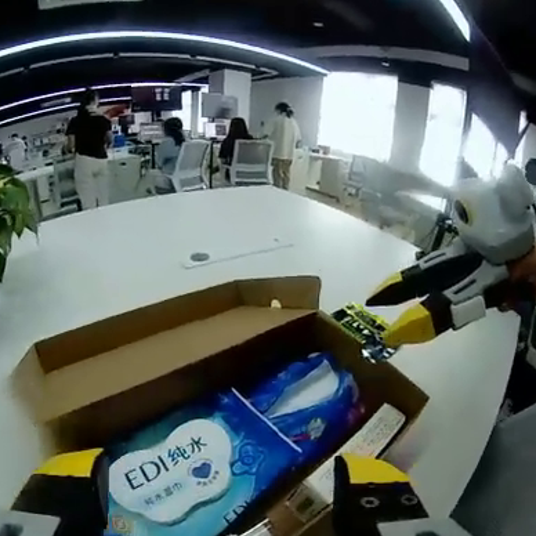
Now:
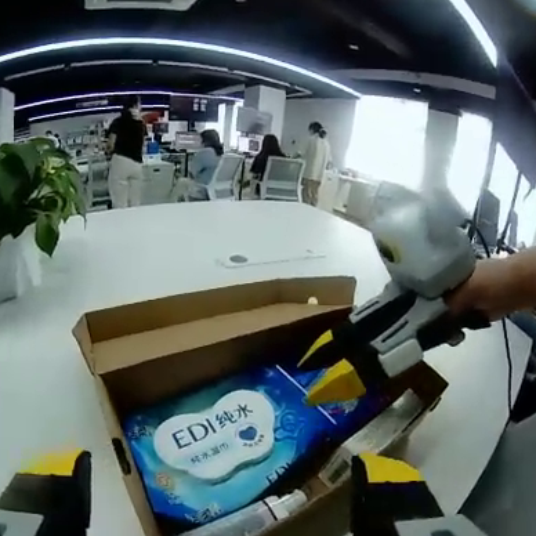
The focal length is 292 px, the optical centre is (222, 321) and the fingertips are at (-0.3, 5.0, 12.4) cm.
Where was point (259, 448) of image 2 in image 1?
[213, 486]
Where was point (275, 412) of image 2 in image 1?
[233, 443]
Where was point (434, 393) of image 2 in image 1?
[415, 406]
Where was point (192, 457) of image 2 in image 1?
[146, 499]
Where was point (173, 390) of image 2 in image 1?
[124, 424]
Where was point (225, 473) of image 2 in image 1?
[181, 514]
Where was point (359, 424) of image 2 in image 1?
[329, 450]
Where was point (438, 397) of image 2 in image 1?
[419, 411]
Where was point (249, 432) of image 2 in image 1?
[203, 469]
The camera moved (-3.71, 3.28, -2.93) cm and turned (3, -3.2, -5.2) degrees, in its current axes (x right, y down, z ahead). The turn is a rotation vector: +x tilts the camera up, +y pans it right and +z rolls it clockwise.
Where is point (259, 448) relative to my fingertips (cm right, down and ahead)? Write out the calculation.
Match in image 1: (213, 486)
Lens distortion: too large to triangulate
Estimated depth ≈ 22.4 cm
Right of the camera ≈ 3.0 cm
Down from the camera ≈ 10.5 cm
Offset = (right, down, depth) - fingertips = (3.0, 10.5, 22.4) - (-0.3, 5.0, 12.4) = (3.3, 5.5, 10.0) cm
If I closed now, would that point be between the fingertips? no
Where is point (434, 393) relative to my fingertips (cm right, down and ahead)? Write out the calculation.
Match in image 1: (415, 406)
Lens distortion: too large to triangulate
Estimated depth ≈ 23.3 cm
Right of the camera ≈ 21.6 cm
Down from the camera ≈ 7.3 cm
Offset = (right, down, depth) - fingertips = (21.6, 7.3, 23.3) - (-0.3, 5.0, 12.4) = (21.9, 2.3, 10.9) cm
If I closed now, would that point be between the fingertips? no
